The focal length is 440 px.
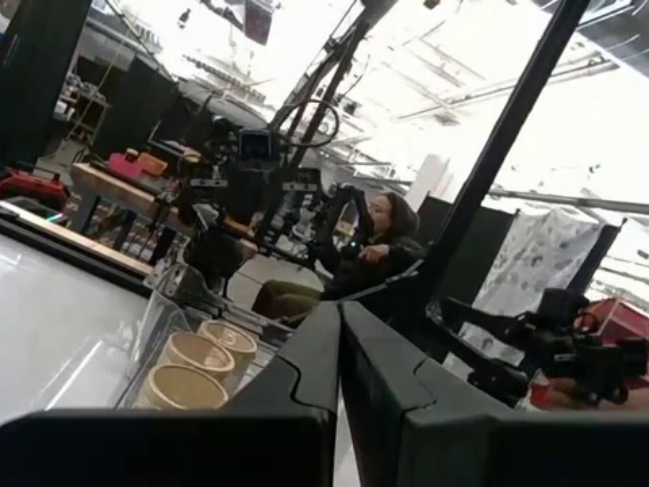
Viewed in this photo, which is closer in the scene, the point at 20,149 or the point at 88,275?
the point at 88,275

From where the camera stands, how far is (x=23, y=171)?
3.09 meters

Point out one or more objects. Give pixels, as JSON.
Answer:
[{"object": "seated person", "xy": [377, 244]}]

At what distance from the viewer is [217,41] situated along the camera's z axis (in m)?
4.53

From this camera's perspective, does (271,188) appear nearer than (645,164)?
Yes

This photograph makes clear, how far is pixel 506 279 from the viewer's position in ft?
10.56

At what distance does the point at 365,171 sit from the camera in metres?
5.06

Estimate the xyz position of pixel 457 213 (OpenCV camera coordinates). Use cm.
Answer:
(23.3, -5.3, 78.5)

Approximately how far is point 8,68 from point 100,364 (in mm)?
2839

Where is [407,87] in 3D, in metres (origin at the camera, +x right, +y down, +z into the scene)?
(0.895, -1.693, 4.812)

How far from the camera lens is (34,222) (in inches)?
29.49

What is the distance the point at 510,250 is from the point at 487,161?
277.9cm

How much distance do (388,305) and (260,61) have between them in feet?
14.22

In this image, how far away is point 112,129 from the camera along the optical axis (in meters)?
4.01

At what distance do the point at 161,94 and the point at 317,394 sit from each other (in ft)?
13.93

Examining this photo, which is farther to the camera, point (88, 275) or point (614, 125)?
point (614, 125)

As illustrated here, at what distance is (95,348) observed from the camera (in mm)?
493

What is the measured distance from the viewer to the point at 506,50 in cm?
370.9
